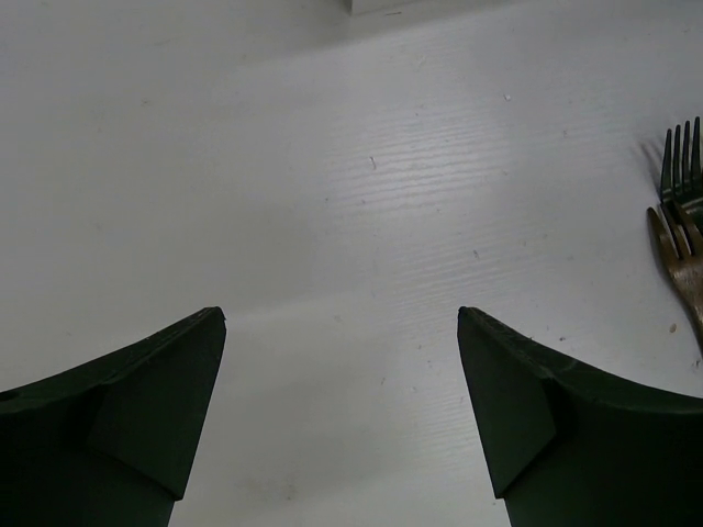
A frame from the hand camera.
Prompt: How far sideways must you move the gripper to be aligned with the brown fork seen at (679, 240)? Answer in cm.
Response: right: 19.8

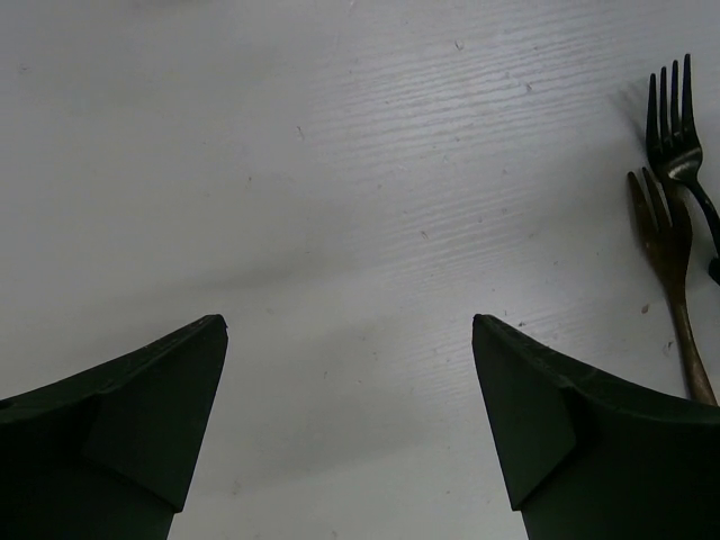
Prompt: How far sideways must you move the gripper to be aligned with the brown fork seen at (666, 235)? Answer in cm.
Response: right: 16.5

